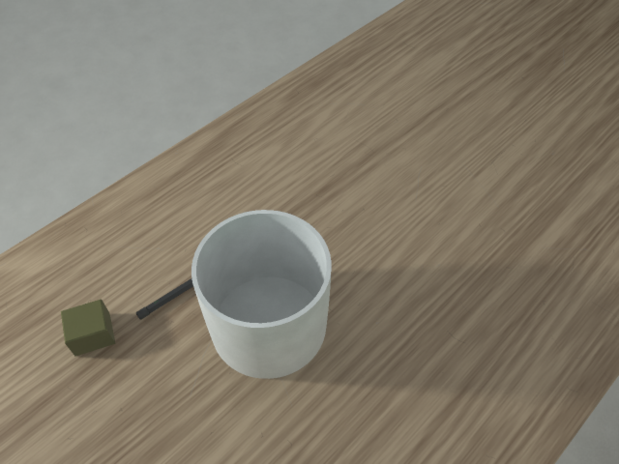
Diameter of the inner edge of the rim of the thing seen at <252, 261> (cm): 10.3
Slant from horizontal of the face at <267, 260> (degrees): 89
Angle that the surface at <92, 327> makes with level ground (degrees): 1
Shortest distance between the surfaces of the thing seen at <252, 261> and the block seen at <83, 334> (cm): 8.6
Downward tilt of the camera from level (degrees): 54
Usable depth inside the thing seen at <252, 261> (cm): 10.0
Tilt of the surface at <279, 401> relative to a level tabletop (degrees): 0
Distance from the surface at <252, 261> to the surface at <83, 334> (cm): 16.1
